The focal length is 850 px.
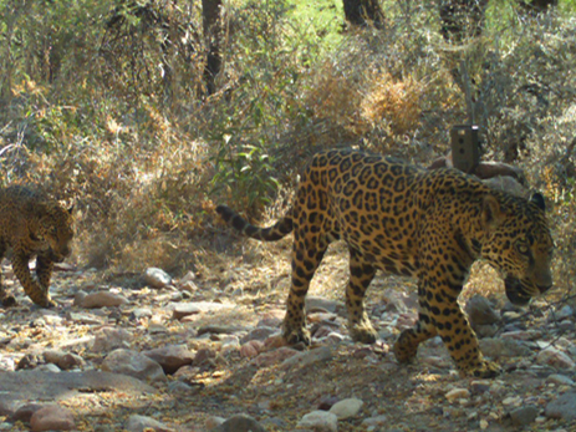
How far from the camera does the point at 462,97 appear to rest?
1191 cm

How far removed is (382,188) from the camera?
20.6ft

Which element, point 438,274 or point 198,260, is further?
point 198,260

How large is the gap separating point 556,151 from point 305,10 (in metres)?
13.2

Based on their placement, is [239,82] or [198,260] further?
[239,82]

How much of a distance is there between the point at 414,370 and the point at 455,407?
0.75 m

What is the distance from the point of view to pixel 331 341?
7.02 meters

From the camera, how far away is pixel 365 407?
5517 mm

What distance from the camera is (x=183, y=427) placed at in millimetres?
5090

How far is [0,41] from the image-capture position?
14.4 metres

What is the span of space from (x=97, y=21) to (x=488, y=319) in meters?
9.82

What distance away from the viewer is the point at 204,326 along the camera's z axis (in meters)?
7.76

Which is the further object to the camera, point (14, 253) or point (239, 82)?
point (239, 82)

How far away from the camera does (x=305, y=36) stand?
14.8 m

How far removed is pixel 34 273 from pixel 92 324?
262 cm

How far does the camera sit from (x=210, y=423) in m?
5.05

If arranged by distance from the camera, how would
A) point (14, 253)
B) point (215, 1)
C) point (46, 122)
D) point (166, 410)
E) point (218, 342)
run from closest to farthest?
point (166, 410) → point (218, 342) → point (14, 253) → point (46, 122) → point (215, 1)

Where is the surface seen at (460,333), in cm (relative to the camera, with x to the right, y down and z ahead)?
(113, 76, 555)

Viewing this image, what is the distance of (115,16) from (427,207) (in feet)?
33.5

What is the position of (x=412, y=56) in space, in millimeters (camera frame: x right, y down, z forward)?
(1858, -2380, 12706)

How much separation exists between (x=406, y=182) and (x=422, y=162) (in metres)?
5.08

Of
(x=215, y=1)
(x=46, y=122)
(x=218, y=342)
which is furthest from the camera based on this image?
(x=215, y=1)

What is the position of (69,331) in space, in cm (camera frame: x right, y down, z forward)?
(-210, 111, 802)
